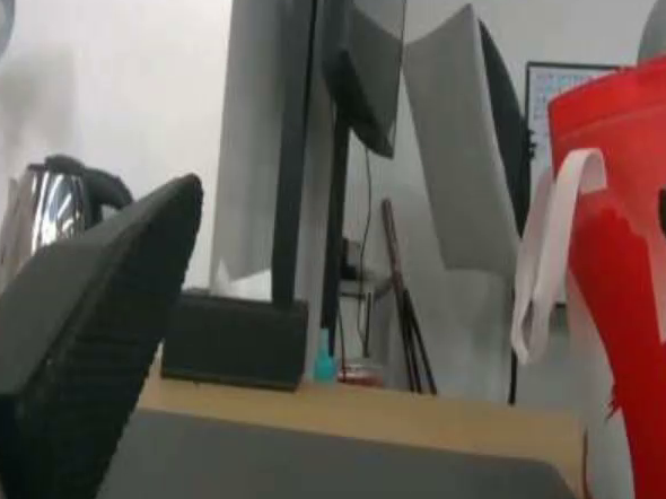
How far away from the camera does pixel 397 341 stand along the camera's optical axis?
3059 mm

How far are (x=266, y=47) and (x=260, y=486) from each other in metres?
0.781

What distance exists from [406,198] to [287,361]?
92.56 inches

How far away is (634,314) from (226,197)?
77.1 cm

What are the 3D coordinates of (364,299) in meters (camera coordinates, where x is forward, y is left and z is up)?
(2.036, -0.124, -0.136)

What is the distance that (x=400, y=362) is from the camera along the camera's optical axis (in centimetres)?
305.1

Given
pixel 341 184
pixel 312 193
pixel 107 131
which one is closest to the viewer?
pixel 107 131

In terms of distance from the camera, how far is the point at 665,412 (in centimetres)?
31.9

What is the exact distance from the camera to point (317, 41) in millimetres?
1187

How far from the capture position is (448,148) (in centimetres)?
191.1

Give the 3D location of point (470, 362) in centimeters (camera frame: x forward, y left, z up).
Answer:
(303.2, -77.4, -47.0)

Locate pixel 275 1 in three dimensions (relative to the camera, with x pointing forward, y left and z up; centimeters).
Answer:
(115.7, 11.7, 39.6)

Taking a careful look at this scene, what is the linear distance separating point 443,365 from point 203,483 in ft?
8.780

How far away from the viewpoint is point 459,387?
9.977ft

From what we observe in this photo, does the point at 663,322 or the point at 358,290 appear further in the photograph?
the point at 358,290

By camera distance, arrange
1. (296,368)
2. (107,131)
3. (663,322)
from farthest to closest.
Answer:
(107,131)
(296,368)
(663,322)

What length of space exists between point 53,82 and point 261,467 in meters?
0.739

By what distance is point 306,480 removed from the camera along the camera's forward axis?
54.0 centimetres

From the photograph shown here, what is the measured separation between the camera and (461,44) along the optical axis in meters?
1.710

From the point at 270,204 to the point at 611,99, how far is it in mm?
926

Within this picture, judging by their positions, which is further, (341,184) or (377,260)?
(377,260)

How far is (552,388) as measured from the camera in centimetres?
298.2

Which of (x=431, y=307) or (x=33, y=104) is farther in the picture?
(x=431, y=307)
